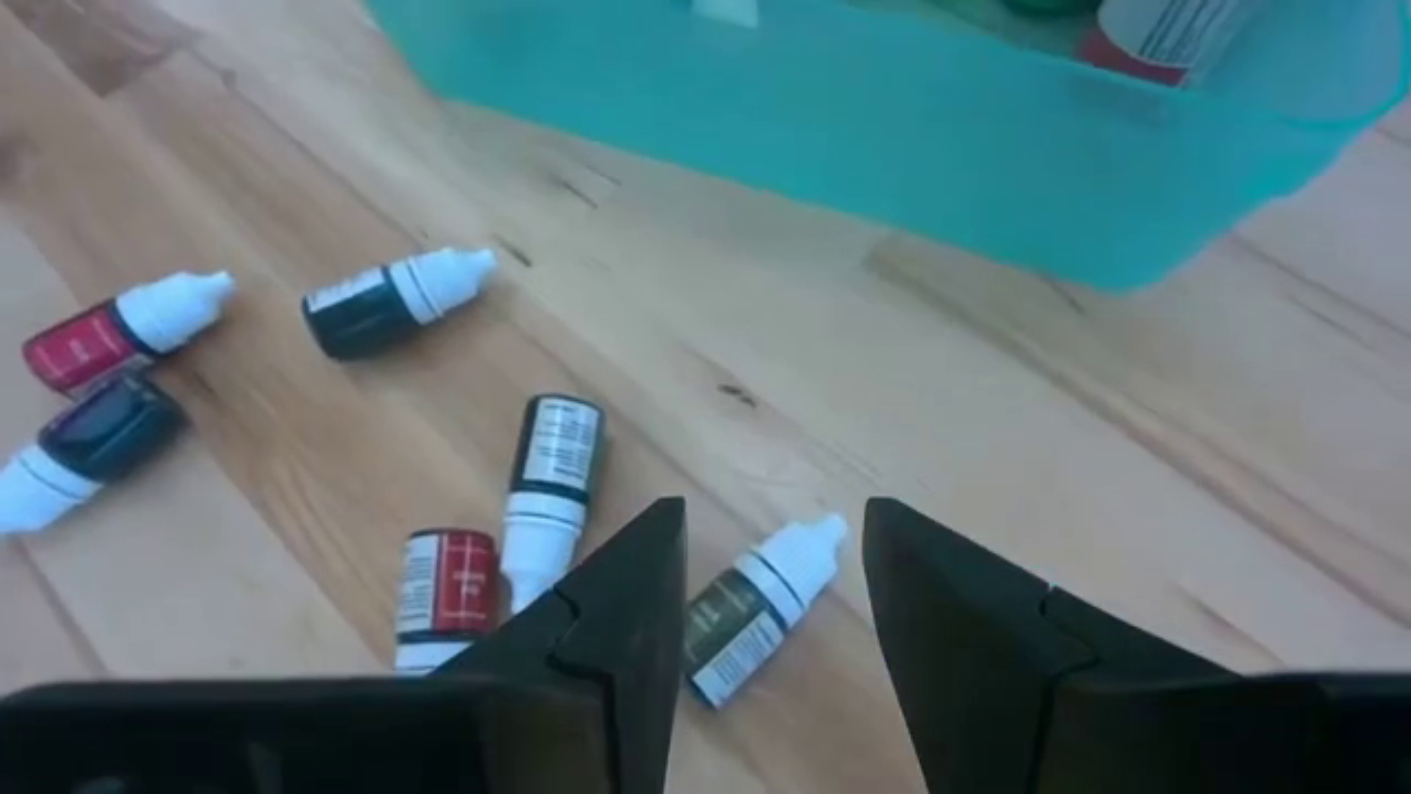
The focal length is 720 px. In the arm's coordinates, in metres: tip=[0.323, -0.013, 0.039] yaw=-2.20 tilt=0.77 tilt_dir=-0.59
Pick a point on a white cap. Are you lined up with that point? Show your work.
White cap: pixel (168, 307)
Going straight down, the gripper lands at: (768, 573)
Gap right in the picture ≈ -0.154 m
Gap up in the picture ≈ 0.070 m
Picture right, in the arm's axes = (cos(yaw), sin(yaw)) = (cos(-2.20), sin(-2.20)) = (-0.589, -0.808)
Picture up, in the arm's axes = (-sin(yaw), cos(yaw)) = (0.808, -0.589)
Move = gap right × picture right + gap up × picture up = -0.154 × (-0.589, -0.808) + 0.070 × (0.808, -0.589) = (0.147, 0.083) m
Goal = tip + move = (0.323, -0.013) + (0.147, 0.083) = (0.470, 0.070) m
Distance to move = √(0.147² + 0.083²) = 0.169 m
Lined up (within 0.02 m)? 0.169 ≥ 0.02, so no
